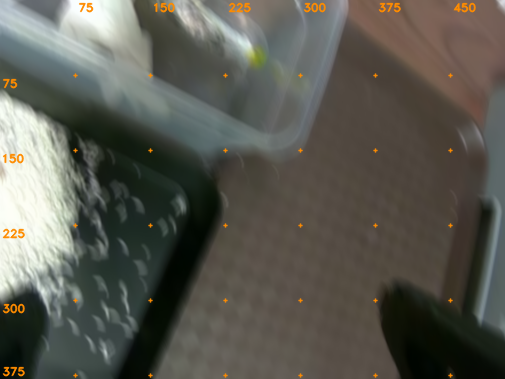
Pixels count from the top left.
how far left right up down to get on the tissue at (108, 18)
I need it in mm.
left 68 millimetres, then up 56 millimetres

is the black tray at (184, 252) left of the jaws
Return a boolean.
true

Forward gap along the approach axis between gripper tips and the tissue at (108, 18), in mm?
199 millimetres

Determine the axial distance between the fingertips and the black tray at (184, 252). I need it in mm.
157 millimetres

